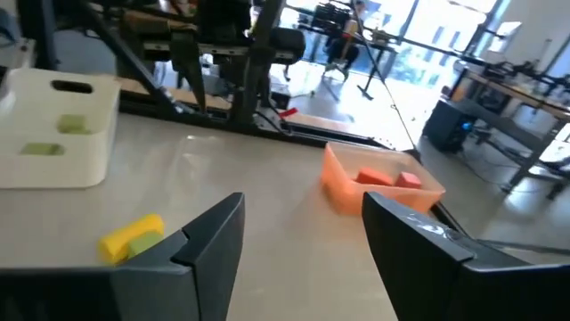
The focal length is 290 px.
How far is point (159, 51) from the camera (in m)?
0.32
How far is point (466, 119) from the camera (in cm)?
312.1
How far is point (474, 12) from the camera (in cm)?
402.3
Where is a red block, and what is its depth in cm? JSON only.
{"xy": [408, 181], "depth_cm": 47.5}
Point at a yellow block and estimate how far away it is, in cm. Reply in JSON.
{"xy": [113, 242], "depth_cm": 28.0}
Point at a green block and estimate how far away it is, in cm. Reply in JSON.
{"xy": [137, 243], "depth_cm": 28.4}
